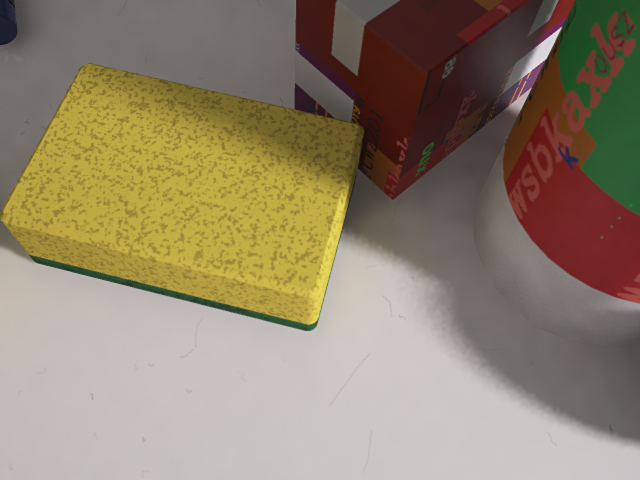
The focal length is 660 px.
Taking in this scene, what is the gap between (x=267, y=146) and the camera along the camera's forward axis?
22.8 centimetres

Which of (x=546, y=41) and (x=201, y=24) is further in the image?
(x=201, y=24)

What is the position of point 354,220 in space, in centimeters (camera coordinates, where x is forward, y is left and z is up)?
(25.4, -1.3, 0.8)

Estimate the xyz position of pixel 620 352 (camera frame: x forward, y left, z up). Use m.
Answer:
(0.234, -0.107, -0.040)

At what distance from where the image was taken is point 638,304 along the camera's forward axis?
0.200 metres

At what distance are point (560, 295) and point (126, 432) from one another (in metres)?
0.149

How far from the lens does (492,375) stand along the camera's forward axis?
228 millimetres

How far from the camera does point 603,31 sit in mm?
150

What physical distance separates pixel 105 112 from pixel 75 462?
118 millimetres

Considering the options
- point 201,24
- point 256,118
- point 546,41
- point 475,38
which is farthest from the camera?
point 201,24

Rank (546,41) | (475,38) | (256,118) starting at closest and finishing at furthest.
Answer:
(475,38), (256,118), (546,41)

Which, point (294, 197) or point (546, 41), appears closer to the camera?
point (294, 197)

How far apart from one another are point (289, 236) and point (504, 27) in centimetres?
9.7

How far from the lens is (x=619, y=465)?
0.710 ft

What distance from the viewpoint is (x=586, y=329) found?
224 millimetres

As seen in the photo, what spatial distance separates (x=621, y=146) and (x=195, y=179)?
0.427ft

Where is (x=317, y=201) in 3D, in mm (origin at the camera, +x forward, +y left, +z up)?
(218, 1, 13)

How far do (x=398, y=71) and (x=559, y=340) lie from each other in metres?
0.112

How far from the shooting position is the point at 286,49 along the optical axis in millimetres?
293

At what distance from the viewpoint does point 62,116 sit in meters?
0.230

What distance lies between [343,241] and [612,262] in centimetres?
9.8

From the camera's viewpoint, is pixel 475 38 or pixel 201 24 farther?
pixel 201 24

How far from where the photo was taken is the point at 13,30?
0.922 ft
